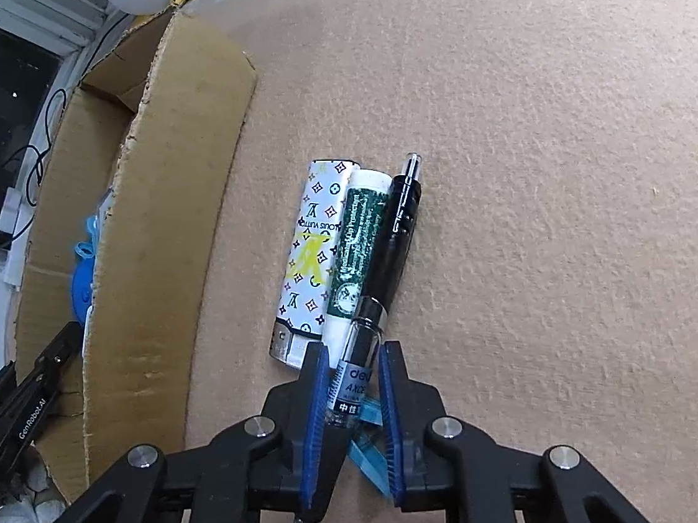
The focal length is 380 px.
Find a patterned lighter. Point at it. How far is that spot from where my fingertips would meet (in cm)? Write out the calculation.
Where the fingertips would meet: at (355, 359), depth ≈ 12.9 cm
Patterned lighter: at (300, 317), depth ≈ 14.0 cm
Ahead = object depth - fingertip depth = 14.0 - 12.9 = 1.1 cm
Right of the fingertips ≈ -2.0 cm
Down from the fingertips ≈ -1.3 cm
Distance = √(ahead² + right² + down²) = √(1.1² + (-2.0)² + (-1.3)²) = 2.6 cm
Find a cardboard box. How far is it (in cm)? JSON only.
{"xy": [151, 124], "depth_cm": 13.7}
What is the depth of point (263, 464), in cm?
6.9
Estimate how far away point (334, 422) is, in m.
0.12
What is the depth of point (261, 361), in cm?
15.9
